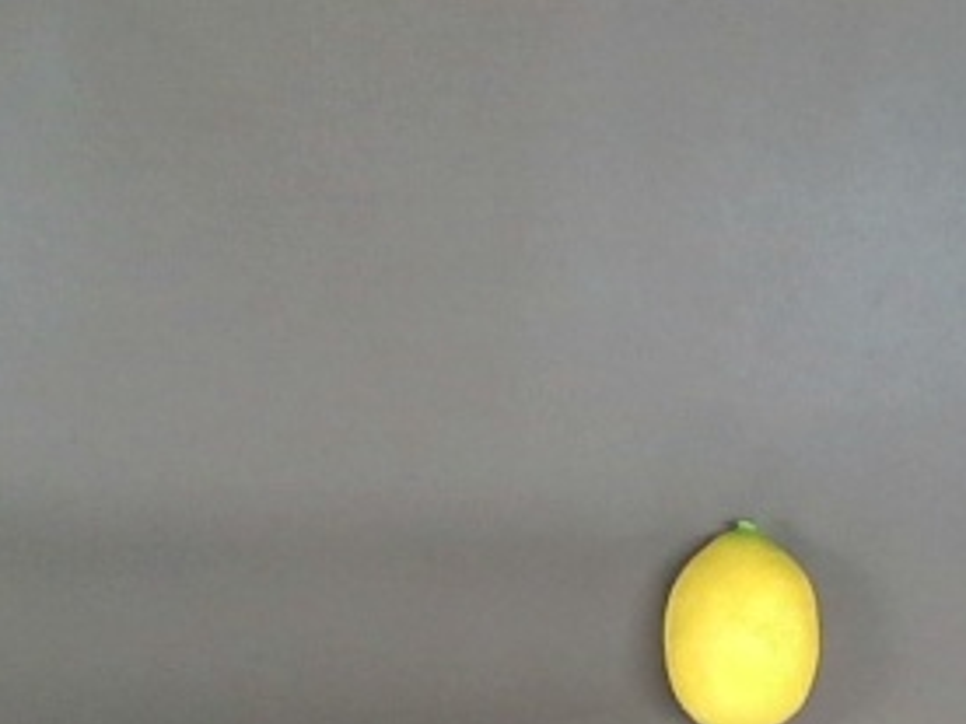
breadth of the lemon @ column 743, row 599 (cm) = 7.4
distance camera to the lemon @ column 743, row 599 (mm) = 557
